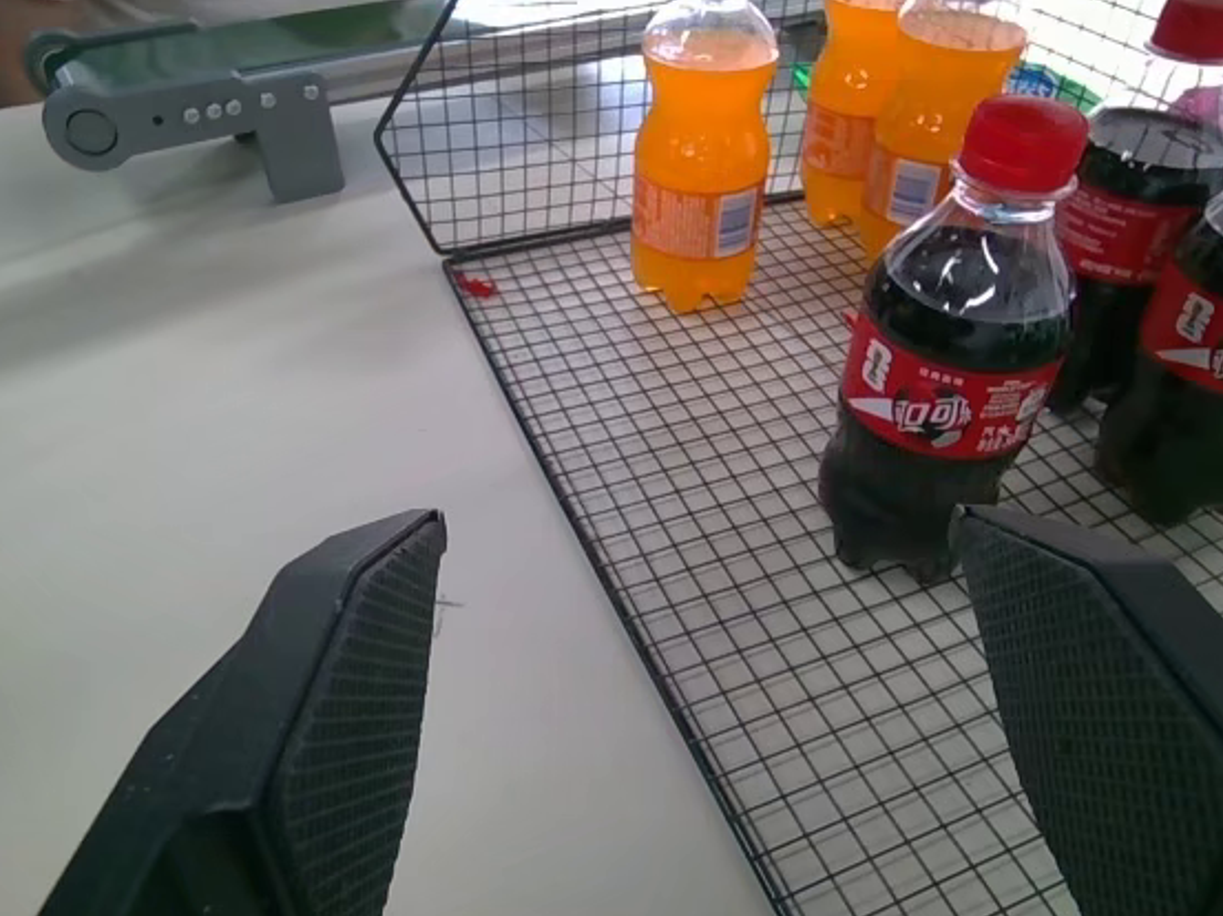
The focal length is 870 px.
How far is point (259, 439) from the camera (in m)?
0.361
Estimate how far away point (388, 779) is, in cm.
7.9
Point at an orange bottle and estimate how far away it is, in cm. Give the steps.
Location: (711, 45)
Edges: (641, 129), (767, 139)
Apparent size = √((767 − 641)² + (139 − 129)²) = 126 px
True size ≈ 5.6 cm
Depth = focal length × true size / apparent size = 870 × 5.6 / 126 = 38.7 cm
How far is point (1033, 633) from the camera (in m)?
0.084
